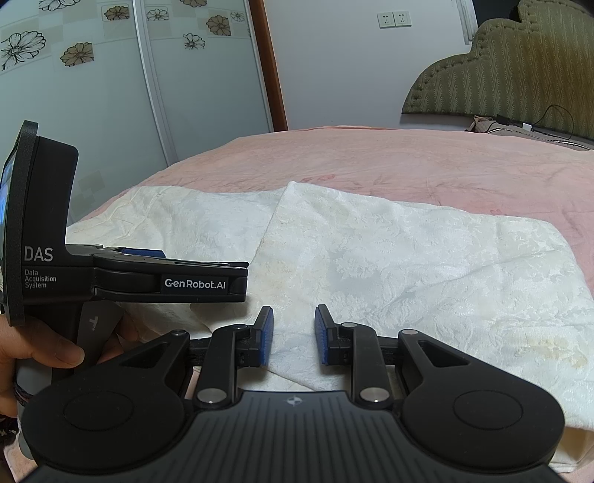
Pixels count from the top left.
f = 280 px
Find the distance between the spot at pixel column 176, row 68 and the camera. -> 91.9 cm, roughly.
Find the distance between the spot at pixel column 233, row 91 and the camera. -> 125.7 cm, roughly.
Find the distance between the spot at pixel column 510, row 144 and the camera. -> 46.0 cm, roughly.
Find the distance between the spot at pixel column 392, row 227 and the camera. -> 18.5 cm, roughly.
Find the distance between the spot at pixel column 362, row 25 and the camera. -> 108.8 cm, roughly.
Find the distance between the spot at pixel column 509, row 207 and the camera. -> 24.0 cm, roughly.
